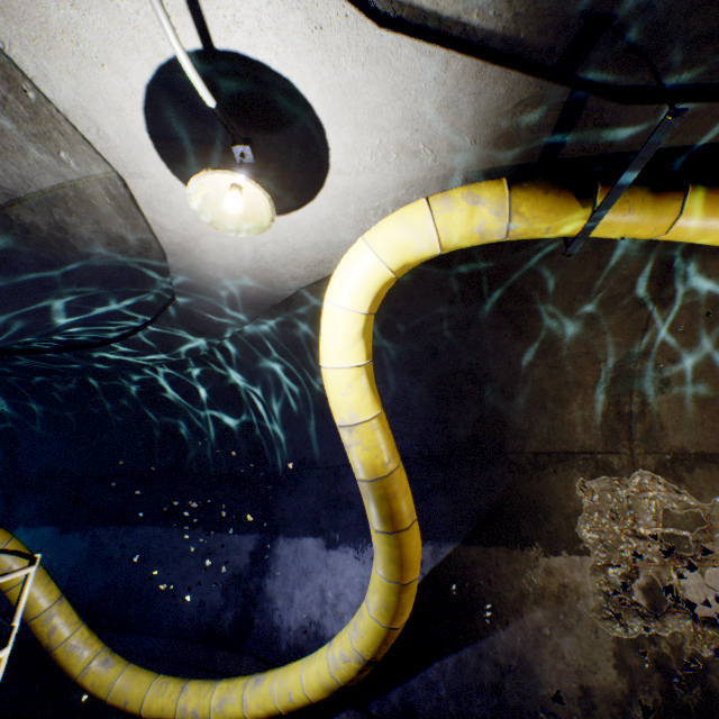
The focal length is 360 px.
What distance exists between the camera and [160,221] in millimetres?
2879

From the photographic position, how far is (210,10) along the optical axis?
5.44 feet

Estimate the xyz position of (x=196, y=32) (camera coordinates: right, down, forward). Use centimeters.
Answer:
(-79, -158, 173)

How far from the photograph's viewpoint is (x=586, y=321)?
3539 mm

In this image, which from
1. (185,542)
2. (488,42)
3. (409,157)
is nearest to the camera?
(488,42)

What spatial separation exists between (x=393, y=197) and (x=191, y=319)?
2.94 metres

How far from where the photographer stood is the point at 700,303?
3410 mm

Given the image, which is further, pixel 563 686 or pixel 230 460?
pixel 230 460

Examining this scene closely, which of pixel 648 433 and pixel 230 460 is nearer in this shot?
pixel 648 433

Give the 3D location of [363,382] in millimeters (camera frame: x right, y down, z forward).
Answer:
(31, 182, 2840)

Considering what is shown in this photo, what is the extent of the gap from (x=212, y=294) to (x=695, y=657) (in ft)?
18.5

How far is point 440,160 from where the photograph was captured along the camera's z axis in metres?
2.34

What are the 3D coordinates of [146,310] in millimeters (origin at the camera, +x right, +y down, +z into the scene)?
(-2545, -584, 4297)

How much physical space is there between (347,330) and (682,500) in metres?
3.81

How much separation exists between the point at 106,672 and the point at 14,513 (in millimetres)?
4644

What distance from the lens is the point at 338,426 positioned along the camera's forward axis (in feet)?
9.70

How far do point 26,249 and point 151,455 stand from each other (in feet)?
17.5

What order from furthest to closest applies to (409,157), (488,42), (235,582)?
(235,582), (409,157), (488,42)

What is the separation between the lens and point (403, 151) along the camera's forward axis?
2289 mm

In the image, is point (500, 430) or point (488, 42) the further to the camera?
point (500, 430)

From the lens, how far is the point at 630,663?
316 centimetres

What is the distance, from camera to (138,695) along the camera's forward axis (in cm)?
439

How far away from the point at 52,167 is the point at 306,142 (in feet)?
5.77
